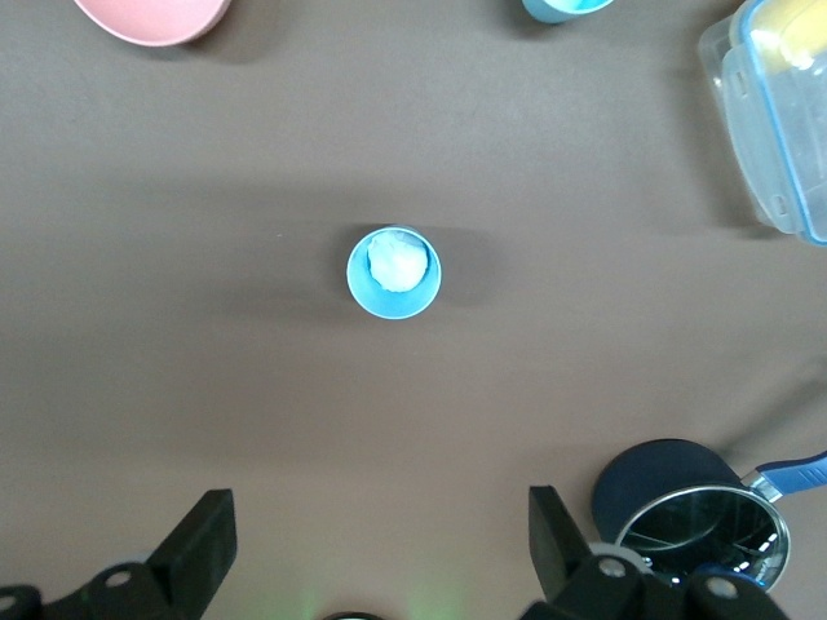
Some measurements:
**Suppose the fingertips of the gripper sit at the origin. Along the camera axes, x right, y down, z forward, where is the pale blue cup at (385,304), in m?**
(-0.018, -0.067, 0.301)

